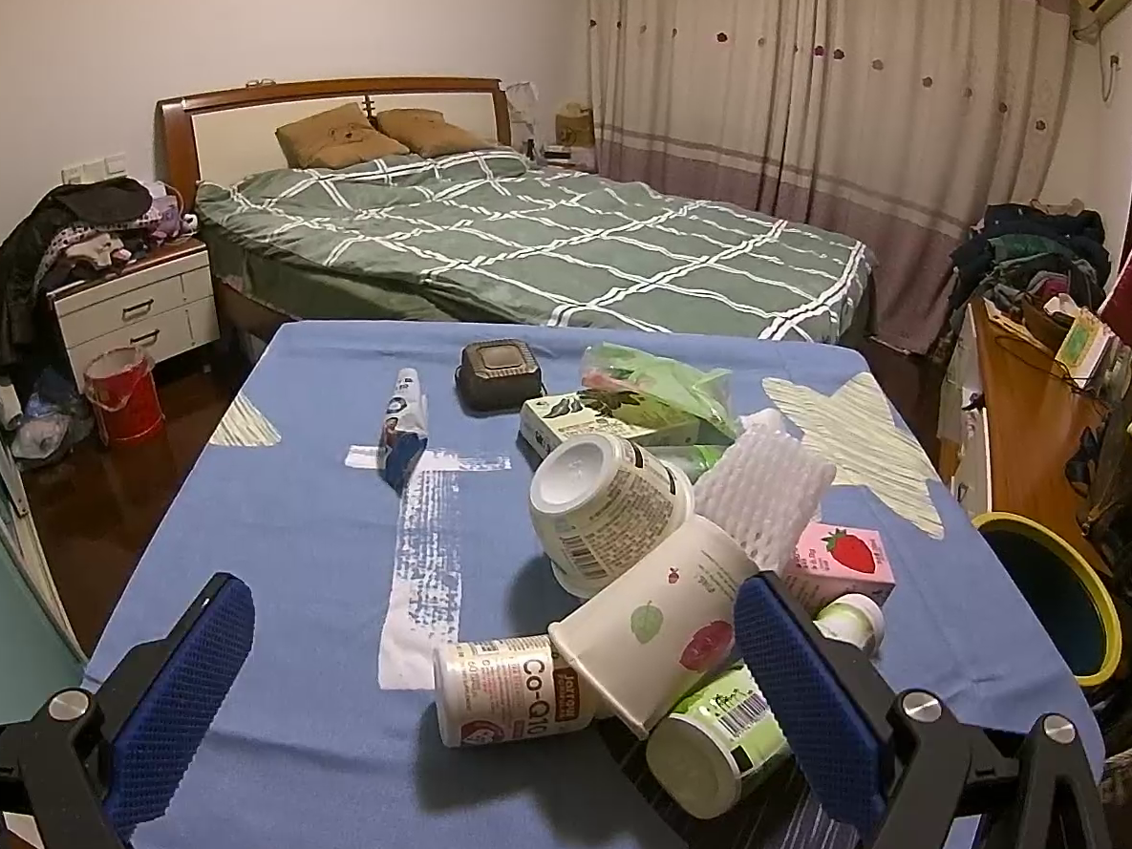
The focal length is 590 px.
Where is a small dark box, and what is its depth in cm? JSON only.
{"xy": [500, 369], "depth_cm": 48.8}
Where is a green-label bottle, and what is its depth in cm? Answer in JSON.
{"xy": [715, 731], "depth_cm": 18.8}
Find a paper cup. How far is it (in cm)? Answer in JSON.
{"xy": [648, 627], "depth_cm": 21.9}
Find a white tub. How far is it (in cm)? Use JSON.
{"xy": [601, 503], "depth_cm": 28.2}
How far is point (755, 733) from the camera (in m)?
0.187
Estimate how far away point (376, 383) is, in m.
0.511
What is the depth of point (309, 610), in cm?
30.6
